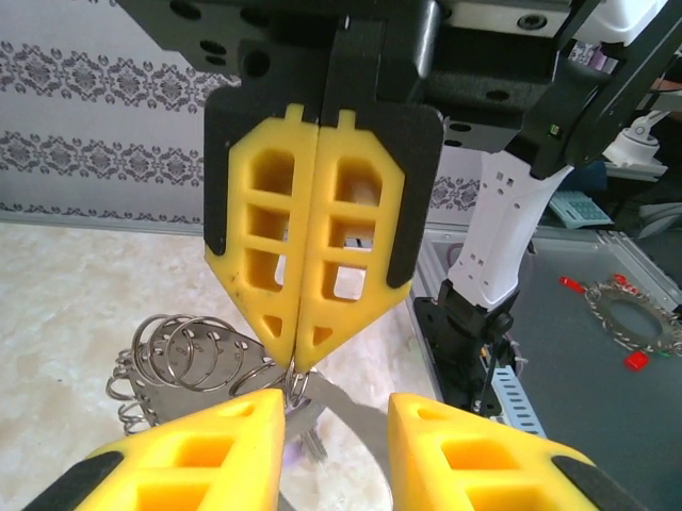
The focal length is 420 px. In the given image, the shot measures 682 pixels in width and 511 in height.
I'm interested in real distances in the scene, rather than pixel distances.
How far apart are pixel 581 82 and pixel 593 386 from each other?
1.557 ft

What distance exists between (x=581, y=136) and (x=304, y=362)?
27.4cm

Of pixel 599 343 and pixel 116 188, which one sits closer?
pixel 599 343

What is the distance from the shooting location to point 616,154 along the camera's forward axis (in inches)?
47.50

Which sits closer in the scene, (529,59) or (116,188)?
(529,59)

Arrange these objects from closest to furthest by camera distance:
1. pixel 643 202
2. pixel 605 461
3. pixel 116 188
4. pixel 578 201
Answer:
pixel 605 461, pixel 116 188, pixel 578 201, pixel 643 202

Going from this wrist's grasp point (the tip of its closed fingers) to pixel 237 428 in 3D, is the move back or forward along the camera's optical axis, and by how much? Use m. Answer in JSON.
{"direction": "back", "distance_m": 0.021}

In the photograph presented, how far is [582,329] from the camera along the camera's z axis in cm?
67.8

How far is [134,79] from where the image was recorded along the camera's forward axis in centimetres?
60.9

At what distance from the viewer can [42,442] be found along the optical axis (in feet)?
1.356

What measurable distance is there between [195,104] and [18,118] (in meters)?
0.265

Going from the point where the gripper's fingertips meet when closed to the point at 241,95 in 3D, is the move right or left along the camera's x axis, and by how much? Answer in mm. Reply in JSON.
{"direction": "left", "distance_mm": 21}

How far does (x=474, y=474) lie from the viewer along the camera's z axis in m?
0.060

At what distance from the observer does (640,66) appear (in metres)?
0.264

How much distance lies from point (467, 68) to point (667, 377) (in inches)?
29.22

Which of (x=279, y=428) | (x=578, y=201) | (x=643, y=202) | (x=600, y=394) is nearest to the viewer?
(x=279, y=428)

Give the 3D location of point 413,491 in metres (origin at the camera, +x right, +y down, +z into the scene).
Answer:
(0.013, 0.038, 0.069)

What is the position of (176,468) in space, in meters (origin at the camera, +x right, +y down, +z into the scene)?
(-0.023, 0.031, 0.061)

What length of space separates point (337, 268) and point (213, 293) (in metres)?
0.528

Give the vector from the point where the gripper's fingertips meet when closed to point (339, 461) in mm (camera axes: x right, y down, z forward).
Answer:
(5, 184, 356)

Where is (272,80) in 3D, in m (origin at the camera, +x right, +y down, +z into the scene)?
(-0.013, -0.039, 0.091)

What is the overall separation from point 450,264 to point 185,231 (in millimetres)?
462

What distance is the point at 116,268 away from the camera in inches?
23.89

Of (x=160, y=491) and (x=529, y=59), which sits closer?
(x=160, y=491)

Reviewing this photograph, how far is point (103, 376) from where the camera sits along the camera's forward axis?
477mm

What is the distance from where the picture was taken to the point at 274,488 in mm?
85

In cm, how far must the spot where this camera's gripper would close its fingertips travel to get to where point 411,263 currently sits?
3.7
